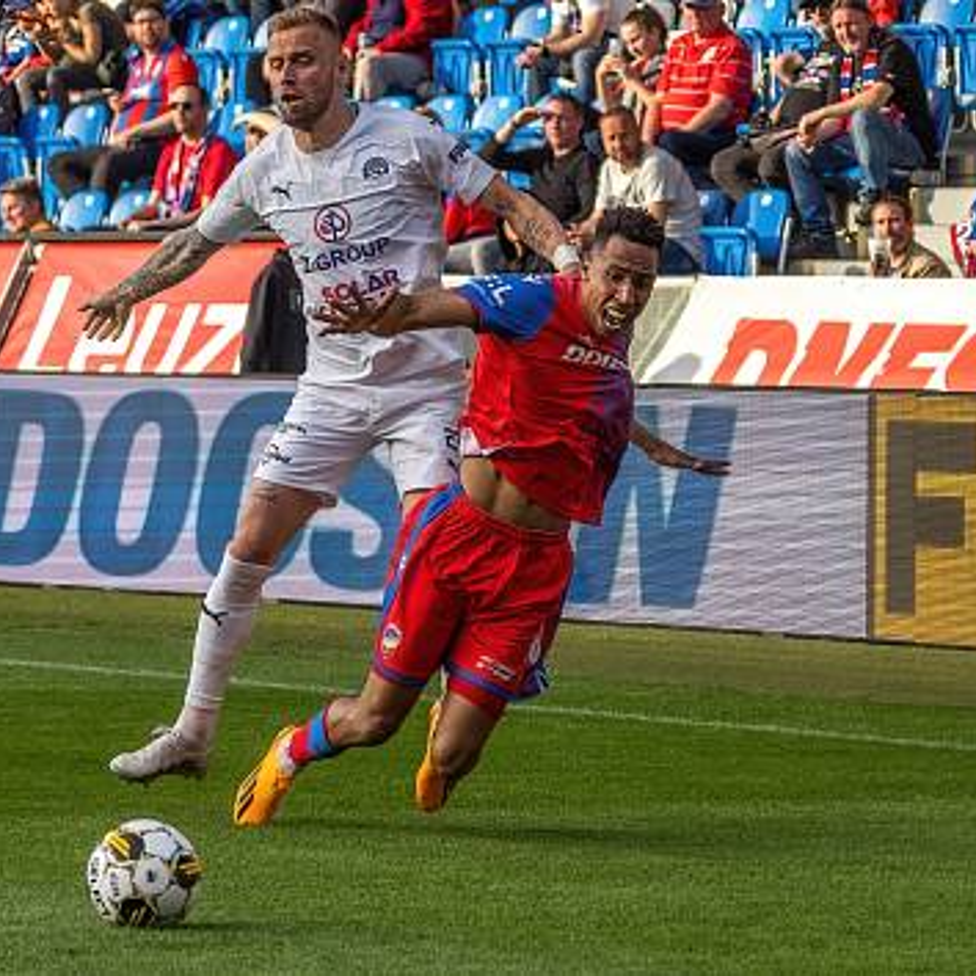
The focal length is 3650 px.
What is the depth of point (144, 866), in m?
8.344
